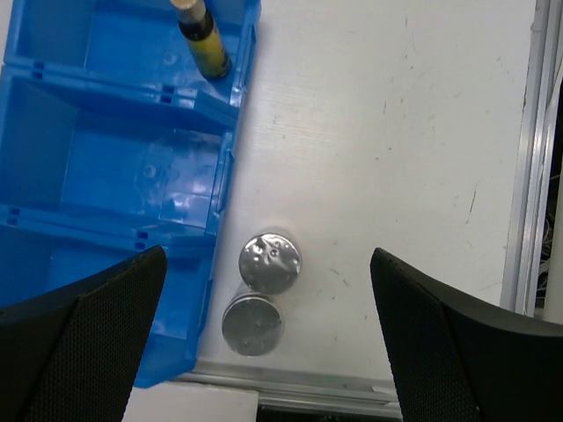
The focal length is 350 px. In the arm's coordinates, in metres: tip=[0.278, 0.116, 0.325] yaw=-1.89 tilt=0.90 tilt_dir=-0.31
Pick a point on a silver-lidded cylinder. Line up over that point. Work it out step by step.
Silver-lidded cylinder: pixel (270, 261)
Where the gripper would land: (276, 237)
Offset right in the image ≈ -0.005 m
Offset up in the image ≈ -0.022 m
Image right, in the arm's axes = (cos(yaw), sin(yaw)) = (cos(-1.89), sin(-1.89)) = (-0.314, -0.949)
Image up, in the arm's axes = (-sin(yaw), cos(yaw)) = (0.949, -0.314)
Move = offset right · image right + offset up · image up = -0.005 · (-0.314, -0.949) + (-0.022) · (0.949, -0.314) = (-0.019, 0.012) m
New position = tip + move = (0.278, 0.116) + (-0.019, 0.012) = (0.259, 0.128) m
Distance to move = √((-0.019)² + 0.012²) = 0.022 m
Lined up before the move (within 0.02 m)? 0.022 ≥ 0.02, so no
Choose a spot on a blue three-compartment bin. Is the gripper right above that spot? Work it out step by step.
Blue three-compartment bin: pixel (118, 138)
Where the gripper would land: (276, 237)
Offset right in the image ≈ -0.217 m
Offset up in the image ≈ 0.124 m
Image right, in the arm's axes = (cos(yaw), sin(yaw)) = (cos(-1.89), sin(-1.89)) = (-0.314, -0.949)
Image up, in the arm's axes = (-sin(yaw), cos(yaw)) = (0.949, -0.314)
Move = offset right · image right + offset up · image up = -0.217 · (-0.314, -0.949) + 0.124 · (0.949, -0.314) = (0.186, 0.167) m
New position = tip + move = (0.278, 0.116) + (0.186, 0.167) = (0.464, 0.283) m
Distance to move = √(0.186² + 0.167²) = 0.250 m
Lined up (within 0.02 m)? 0.250 ≥ 0.02, so no
